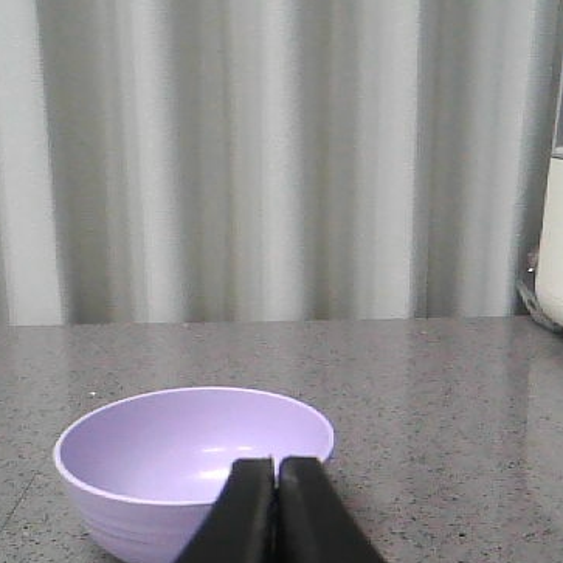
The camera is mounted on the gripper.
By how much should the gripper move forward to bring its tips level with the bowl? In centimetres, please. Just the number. 25.6
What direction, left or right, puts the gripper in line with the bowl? left
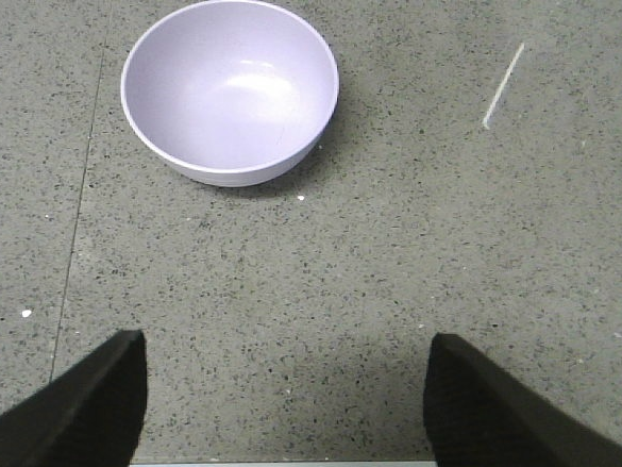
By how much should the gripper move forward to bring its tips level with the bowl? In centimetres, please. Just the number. 28.9
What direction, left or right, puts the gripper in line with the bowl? left
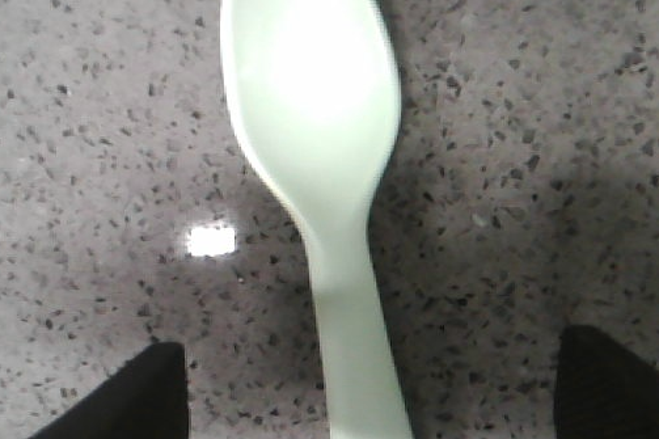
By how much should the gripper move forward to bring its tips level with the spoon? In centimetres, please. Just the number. 2.0
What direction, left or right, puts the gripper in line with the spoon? left
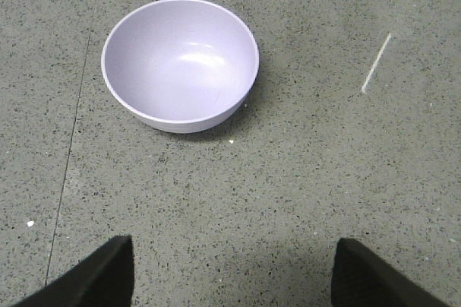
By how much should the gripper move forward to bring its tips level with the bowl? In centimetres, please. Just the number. 28.7
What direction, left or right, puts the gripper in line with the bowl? left
